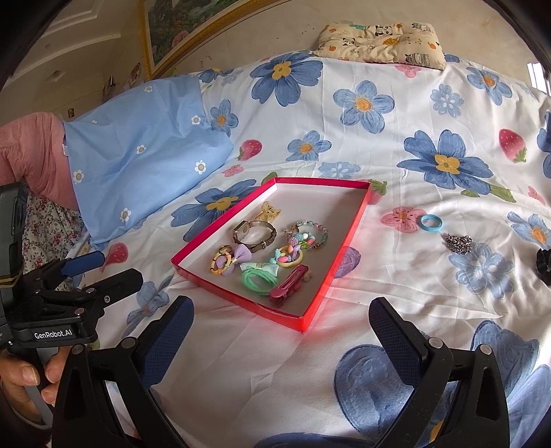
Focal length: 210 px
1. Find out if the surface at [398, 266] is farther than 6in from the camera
yes
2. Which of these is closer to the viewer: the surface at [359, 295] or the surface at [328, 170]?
the surface at [359, 295]
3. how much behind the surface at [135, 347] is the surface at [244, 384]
approx. 2.8in
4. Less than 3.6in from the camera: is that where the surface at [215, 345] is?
no
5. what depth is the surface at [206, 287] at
approx. 9.2in
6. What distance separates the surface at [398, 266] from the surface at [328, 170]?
approx. 14.2in
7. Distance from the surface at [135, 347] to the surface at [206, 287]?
approx. 6.8in
